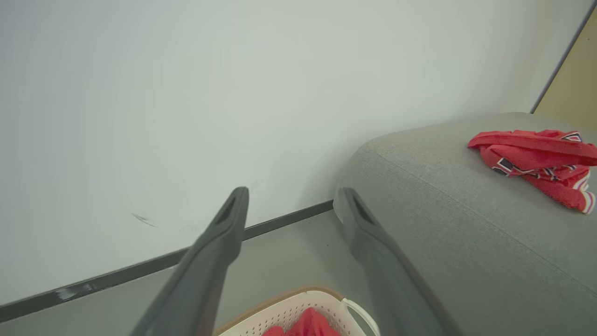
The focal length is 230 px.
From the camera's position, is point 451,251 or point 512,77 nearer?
point 451,251

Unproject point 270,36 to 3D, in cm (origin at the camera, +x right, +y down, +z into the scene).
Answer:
(-5.2, -23.4, 42.3)

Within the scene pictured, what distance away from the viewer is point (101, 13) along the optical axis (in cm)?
29.5

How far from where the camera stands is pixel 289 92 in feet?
1.656

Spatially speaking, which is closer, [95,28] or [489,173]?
[95,28]

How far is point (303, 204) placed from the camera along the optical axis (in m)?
0.746

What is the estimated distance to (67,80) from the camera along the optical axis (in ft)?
1.022

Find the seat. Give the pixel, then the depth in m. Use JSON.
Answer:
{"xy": [442, 210], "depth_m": 0.402}

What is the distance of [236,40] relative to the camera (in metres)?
0.398

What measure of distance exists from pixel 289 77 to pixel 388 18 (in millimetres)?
281

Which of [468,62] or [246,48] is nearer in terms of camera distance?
[246,48]

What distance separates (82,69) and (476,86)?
1.184m

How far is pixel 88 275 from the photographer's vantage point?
0.484 meters

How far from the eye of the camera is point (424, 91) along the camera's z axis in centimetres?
73.5

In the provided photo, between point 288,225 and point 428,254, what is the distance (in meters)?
0.426

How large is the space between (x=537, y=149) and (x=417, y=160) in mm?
188

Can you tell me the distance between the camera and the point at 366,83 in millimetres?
600

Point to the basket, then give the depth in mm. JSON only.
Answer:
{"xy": [299, 300], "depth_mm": 412}

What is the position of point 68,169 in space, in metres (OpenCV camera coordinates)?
(-0.386, 0.013, 0.368)
